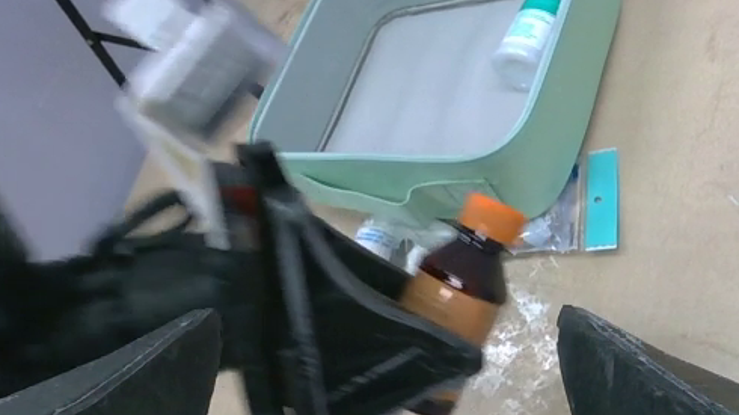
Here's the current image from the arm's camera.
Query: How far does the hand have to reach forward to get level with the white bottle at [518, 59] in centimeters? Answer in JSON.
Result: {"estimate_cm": 29}
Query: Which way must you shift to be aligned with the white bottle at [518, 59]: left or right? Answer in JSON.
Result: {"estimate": "right"}
